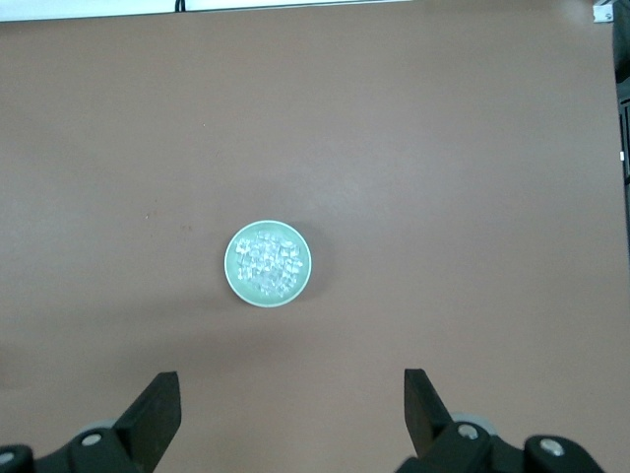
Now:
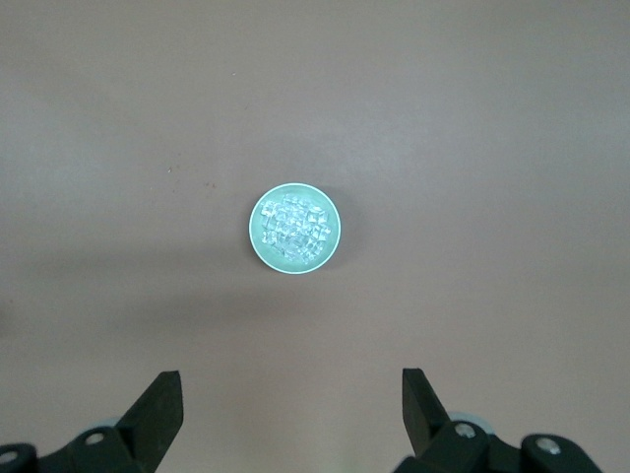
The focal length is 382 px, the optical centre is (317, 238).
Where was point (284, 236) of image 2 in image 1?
[259, 271]
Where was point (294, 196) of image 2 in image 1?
[266, 233]
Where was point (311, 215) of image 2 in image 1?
[283, 249]
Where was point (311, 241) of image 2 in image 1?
[285, 275]
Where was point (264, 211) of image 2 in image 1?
[238, 249]
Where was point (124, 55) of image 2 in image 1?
[101, 114]
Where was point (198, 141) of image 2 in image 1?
[173, 187]
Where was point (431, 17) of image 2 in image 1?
[380, 64]
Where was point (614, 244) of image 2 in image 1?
[570, 257]
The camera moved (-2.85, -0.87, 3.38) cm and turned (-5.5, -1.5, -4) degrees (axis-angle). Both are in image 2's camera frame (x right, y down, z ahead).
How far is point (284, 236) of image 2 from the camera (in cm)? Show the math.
Match in image 1: (259, 271)
Lens distortion: small
With the camera's turn undone = (259, 271) rotated by (5.5, 1.5, 4) degrees = (268, 230)
Disparity in x = 268 − 284 = -16 px
Pixels from centre = 268 − 317 = -49 px
Depth = (focal length × move right − pixels from centre × move ahead) ÷ disparity = (382 × (-2.85) − (-49) × 3.38) ÷ (-16) = (-1088.7 − (-165.62)) ÷ (-16) = -923.08 ÷ (-16) = 57.7 cm
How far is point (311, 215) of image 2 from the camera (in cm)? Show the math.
Match in image 1: (283, 249)
Lens distortion: small
With the camera's turn undone = (283, 249) rotated by (5.5, 1.5, 4) degrees = (294, 210)
Disparity in x = 294 − 311 = -17 px
Pixels from centre = 294 − 317 = -23 px
Depth = (focal length × move right − pixels from centre × move ahead) ÷ disparity = (382 × (-2.85) − (-23) × 3.38) ÷ (-17) = (-1088.7 − (-77.74)) ÷ (-17) = -1010.96 ÷ (-17) = 59.5 cm
